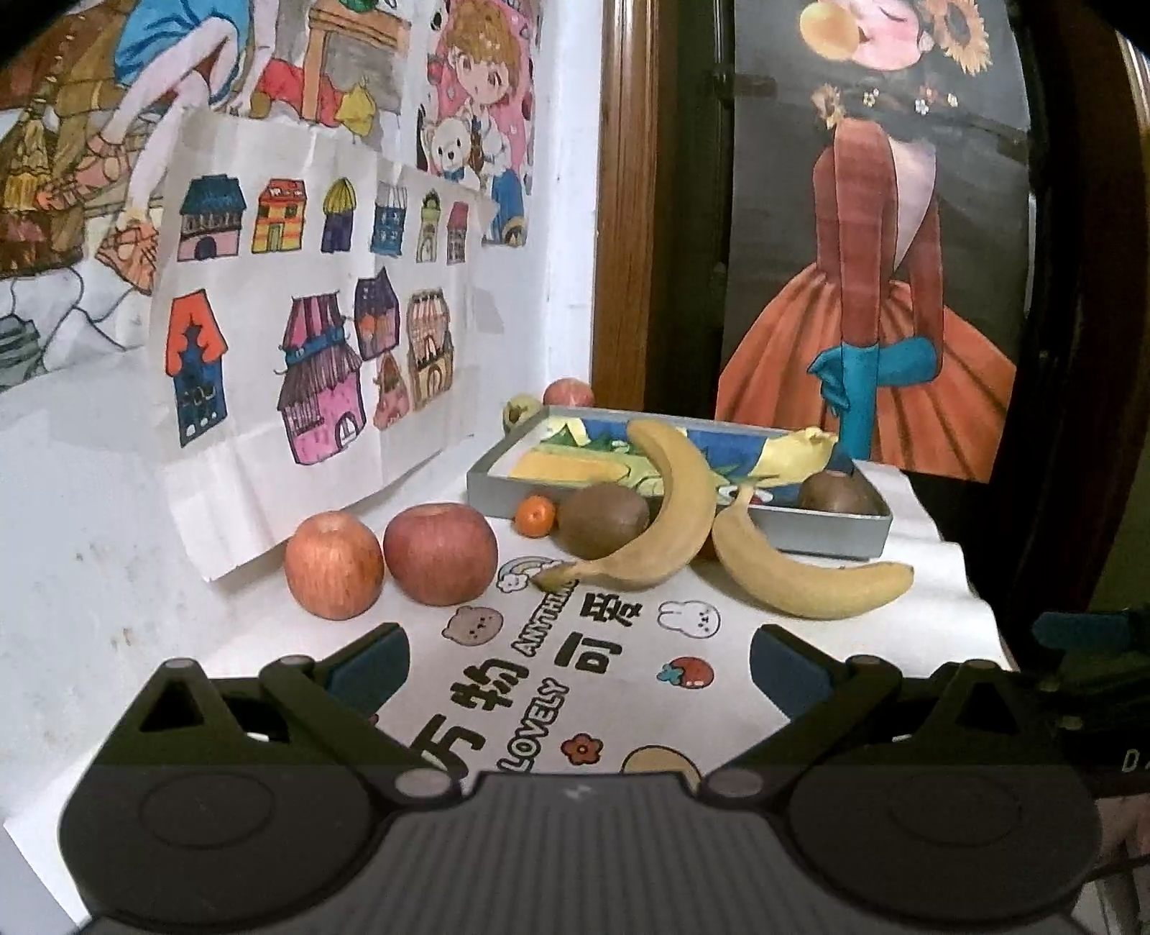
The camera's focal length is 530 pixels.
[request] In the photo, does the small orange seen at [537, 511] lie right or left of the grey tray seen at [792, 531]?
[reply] left
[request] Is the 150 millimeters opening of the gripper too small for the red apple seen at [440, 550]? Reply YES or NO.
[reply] NO
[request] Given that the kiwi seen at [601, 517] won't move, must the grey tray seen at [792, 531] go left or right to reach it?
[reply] left
